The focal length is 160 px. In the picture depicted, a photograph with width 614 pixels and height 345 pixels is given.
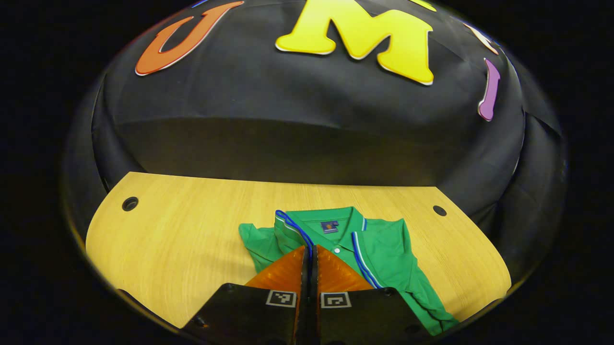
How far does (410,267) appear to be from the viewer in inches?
6.70

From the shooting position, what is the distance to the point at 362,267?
0.556ft

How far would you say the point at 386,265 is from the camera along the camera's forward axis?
7.03 inches

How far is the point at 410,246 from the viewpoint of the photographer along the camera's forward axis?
0.697ft

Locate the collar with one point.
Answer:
(343, 225)
